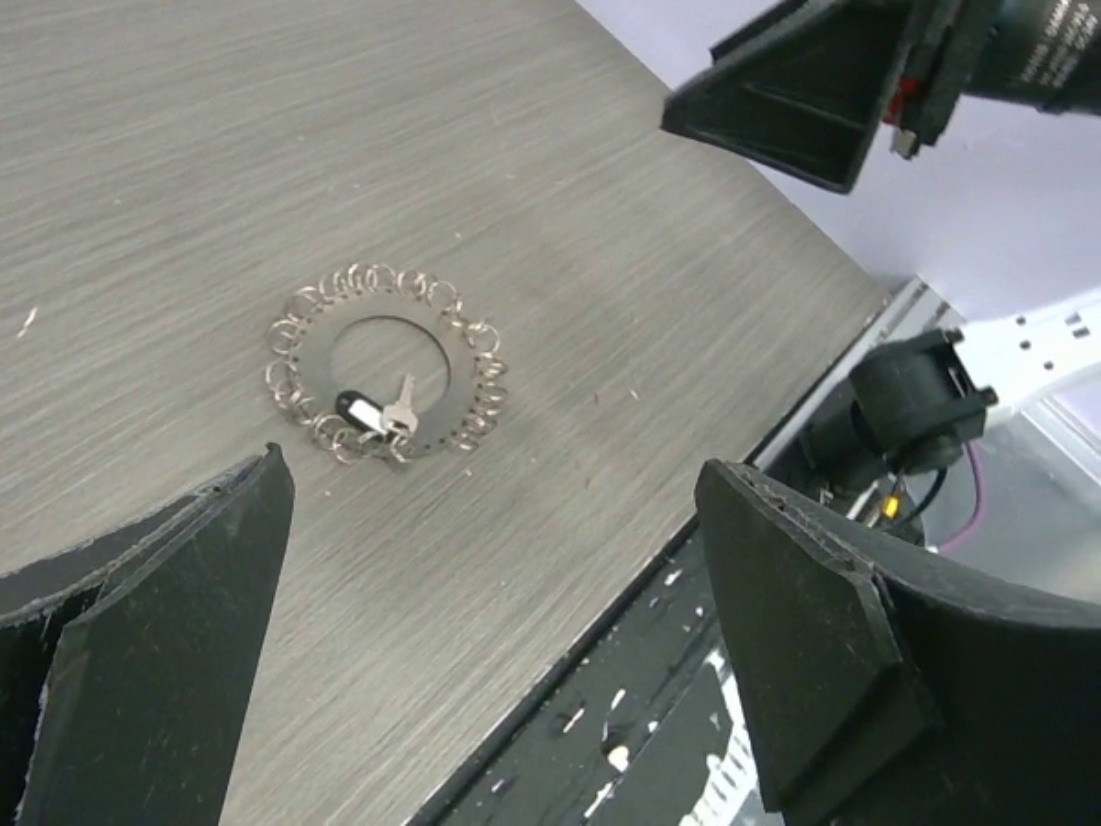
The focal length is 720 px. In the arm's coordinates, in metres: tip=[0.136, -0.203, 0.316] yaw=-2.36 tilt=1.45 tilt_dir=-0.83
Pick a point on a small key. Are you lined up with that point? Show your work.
Small key: pixel (400, 421)
Going straight down, the gripper lands at: (333, 705)
Offset right in the picture ~ 0.022 m
Offset up in the picture ~ 0.180 m
Picture right, in the arm's axes = (cos(yaw), sin(yaw)) = (cos(-2.36), sin(-2.36)) = (-0.710, -0.704)
Picture up, in the arm's axes = (-sin(yaw), cos(yaw)) = (0.704, -0.710)
Move = offset right * picture right + offset up * picture up = 0.022 * (-0.710, -0.704) + 0.180 * (0.704, -0.710) = (0.111, -0.143) m
Goal = tip + move = (0.136, -0.203) + (0.111, -0.143) = (0.247, -0.346) m
Distance to move = sqrt(0.111**2 + (-0.143)**2) = 0.181 m
Lined up (within 0.02 m)? 0.181 >= 0.02, so no
